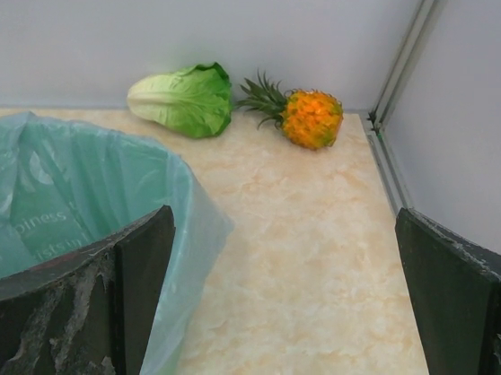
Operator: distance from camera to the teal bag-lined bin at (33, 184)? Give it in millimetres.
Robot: I'd say 351 mm.
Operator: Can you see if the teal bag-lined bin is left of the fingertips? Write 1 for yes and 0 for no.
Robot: 1
